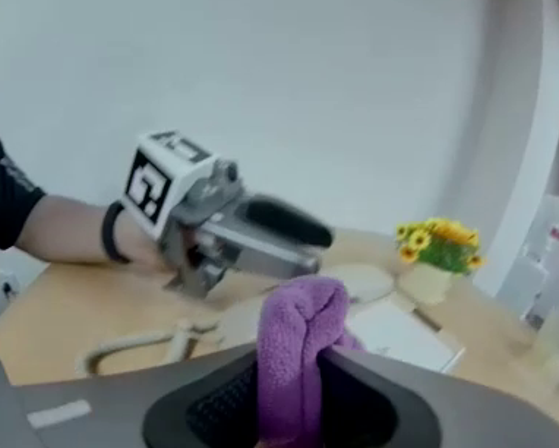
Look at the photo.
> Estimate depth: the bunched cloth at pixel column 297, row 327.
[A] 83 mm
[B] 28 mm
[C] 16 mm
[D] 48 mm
A
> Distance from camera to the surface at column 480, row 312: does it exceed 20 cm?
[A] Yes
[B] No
A
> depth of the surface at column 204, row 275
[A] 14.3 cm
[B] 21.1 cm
B
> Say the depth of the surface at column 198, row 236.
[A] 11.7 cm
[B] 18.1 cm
B
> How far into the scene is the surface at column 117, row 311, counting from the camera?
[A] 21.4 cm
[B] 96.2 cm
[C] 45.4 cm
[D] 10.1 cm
A
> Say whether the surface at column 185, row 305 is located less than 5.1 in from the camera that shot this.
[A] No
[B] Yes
A
